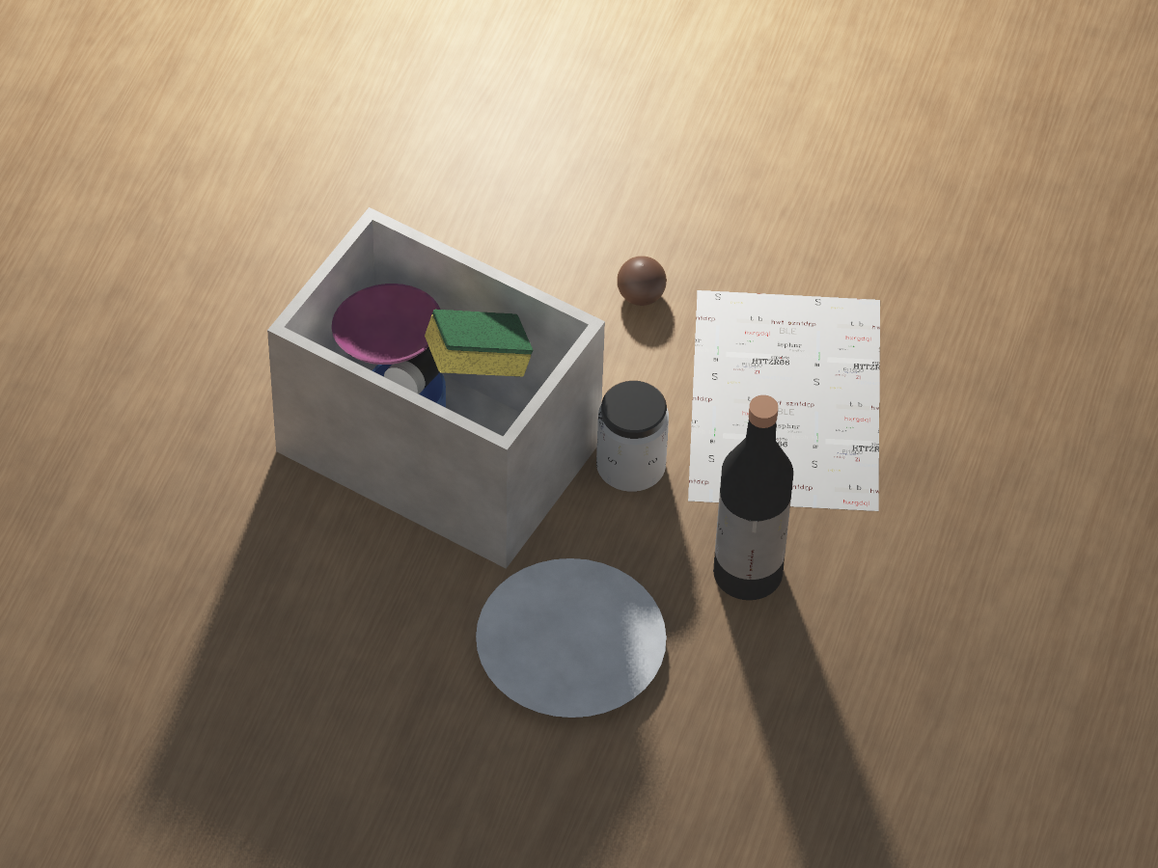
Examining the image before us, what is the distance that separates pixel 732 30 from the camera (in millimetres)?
4782

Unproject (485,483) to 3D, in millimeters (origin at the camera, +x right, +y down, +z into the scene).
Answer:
(-99, 53, 4204)

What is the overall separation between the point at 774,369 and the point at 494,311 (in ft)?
1.18

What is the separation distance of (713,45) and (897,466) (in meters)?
0.65

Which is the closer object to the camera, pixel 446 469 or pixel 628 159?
pixel 446 469

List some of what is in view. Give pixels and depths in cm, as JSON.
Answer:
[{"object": "plate", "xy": [570, 637], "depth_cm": 425.3}]

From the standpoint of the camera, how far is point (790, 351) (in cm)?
449.4

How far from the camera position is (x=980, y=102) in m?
4.72

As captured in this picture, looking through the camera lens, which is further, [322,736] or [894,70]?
[894,70]

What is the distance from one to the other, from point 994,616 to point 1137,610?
15.6 centimetres

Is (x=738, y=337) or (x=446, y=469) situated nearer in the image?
(x=446, y=469)

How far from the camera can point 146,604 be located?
4.27 m

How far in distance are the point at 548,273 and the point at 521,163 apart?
16.8cm

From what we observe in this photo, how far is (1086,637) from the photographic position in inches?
168.18

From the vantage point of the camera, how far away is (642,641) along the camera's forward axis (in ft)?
13.93

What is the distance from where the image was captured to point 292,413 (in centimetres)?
431.7

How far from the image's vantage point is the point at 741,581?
13.990ft

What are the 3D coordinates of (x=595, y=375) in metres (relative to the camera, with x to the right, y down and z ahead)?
(0.018, -0.063, 4.291)
